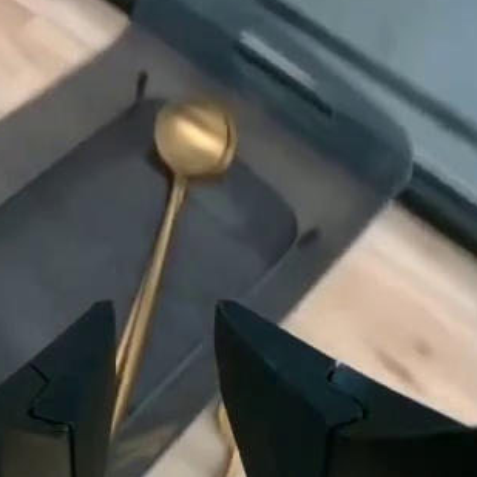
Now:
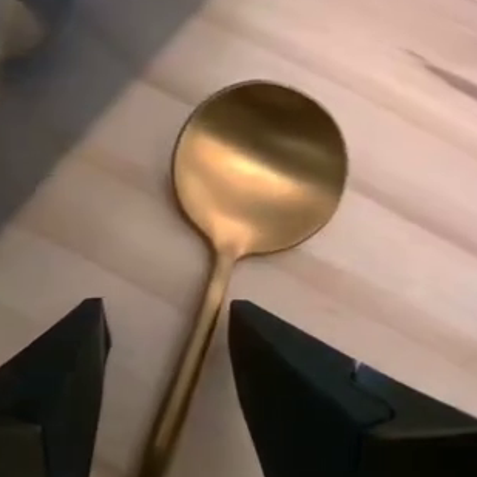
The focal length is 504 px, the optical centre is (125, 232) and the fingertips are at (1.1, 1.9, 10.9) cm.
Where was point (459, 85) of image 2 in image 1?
[391, 367]
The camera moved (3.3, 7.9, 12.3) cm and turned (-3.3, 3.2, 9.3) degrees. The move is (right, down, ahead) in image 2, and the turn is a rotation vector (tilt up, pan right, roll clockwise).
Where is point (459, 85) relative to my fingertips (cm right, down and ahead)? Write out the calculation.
In image 1: (391, 367)
Lens distortion: small
Without the rotation = (391, 367) rotated by (3.3, -3.2, -9.3) degrees = (369, 293)
Parallax in y = 293 - 85 = 208 px
Pixels from centre = 293 - 232 = 61 px
Depth = (focal length * move down - pixels from centre * move ahead) / parallax = (504 * 7.9 - 61 * 12.3) / 208 = (3981.6 - 750.3) / 208 = 3231.3 / 208 = 15.5 cm
Right of the camera: about 10.4 cm
Down from the camera: about -4.6 cm
Offset = (right, down, depth) - fingertips = (10.4, -4.6, 15.5) - (1.1, 1.9, 10.9) = (9.3, -6.5, 4.6) cm
Between the fingers? no
